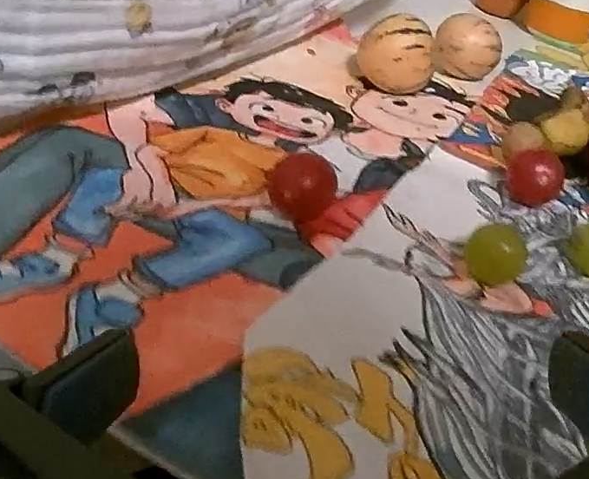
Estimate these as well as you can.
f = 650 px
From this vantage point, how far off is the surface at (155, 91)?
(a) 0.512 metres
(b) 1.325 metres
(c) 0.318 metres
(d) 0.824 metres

c

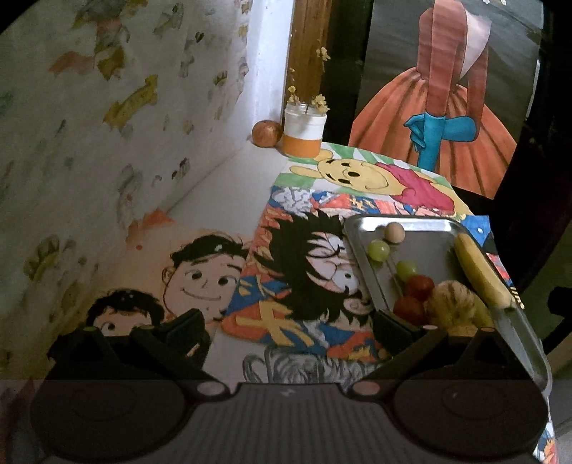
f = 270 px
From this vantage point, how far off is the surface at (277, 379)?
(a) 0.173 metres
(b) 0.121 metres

a

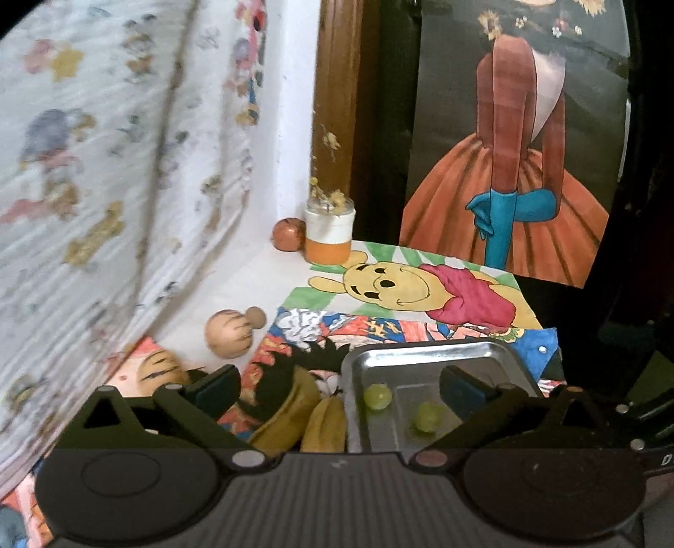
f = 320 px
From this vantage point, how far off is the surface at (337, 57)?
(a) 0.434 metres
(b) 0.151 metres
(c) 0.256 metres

a

